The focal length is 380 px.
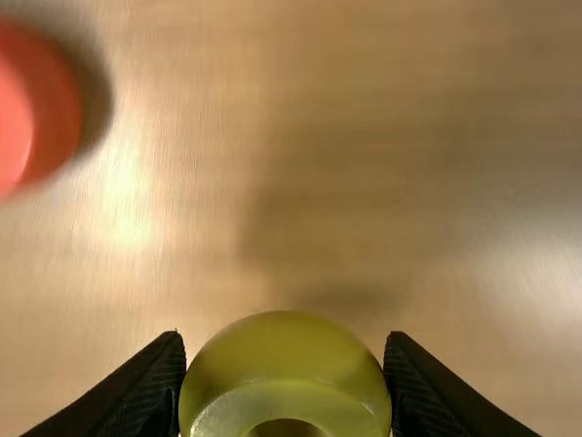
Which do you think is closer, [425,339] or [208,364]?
[208,364]

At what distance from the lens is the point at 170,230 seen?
11.6cm

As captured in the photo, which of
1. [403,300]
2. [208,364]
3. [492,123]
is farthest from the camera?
[403,300]

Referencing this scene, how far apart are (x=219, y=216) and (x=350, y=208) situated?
0.04m

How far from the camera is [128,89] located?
0.318 ft

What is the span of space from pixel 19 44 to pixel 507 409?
0.20 m

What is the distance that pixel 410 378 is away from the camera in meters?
0.08

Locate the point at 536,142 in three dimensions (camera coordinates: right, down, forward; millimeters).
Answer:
(68, -21, 105)

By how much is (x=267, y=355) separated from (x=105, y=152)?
2.83 inches

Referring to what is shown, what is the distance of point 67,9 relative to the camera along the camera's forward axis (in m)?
0.09

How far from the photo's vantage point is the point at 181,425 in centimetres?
8.2

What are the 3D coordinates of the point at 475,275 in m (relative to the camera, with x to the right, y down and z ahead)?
(0.060, 0.019, 0.124)

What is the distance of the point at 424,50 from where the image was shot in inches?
3.69

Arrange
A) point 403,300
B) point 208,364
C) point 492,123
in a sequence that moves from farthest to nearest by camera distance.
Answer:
point 403,300
point 492,123
point 208,364

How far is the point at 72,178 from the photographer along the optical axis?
108 millimetres

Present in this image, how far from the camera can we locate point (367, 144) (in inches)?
4.11

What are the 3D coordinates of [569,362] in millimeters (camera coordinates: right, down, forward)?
(104, 54, 142)

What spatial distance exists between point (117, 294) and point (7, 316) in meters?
0.04

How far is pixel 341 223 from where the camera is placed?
0.378 feet

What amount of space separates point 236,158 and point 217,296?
49 millimetres

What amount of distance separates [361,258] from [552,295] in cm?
6.8

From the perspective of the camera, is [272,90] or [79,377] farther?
[79,377]

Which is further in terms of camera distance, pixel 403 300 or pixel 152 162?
pixel 403 300
